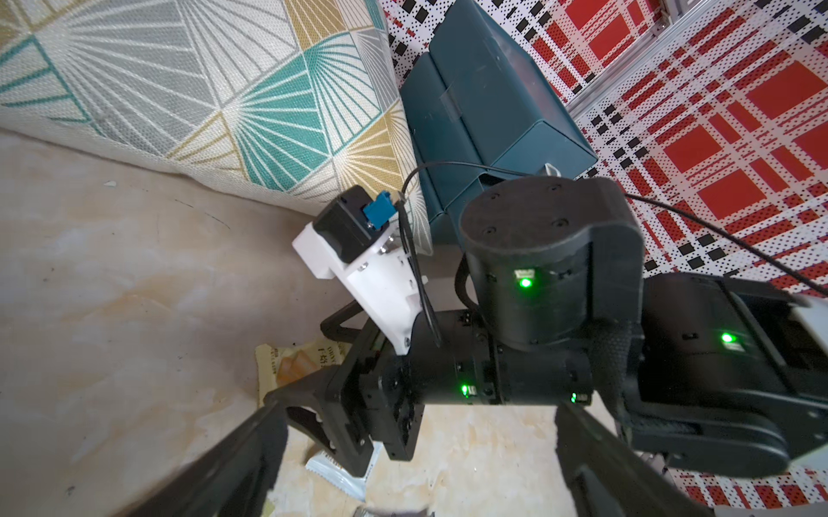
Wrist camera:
Pointing the fingers straight at the drawer at pixel column 484, row 102 calls for a shift of 2.9 inches to the right and 3.3 inches up.
For the arm to point straight at the cushion at pixel column 202, row 88, its up/down shift in the gripper's own frame is 3.7 inches up.
Centering the tool tip on the cushion at pixel column 202, row 88 calls for a sideways translation of 5.6 inches to the left.
The camera's distance to the drawer at pixel column 484, row 102 comes out to 12.8 inches.
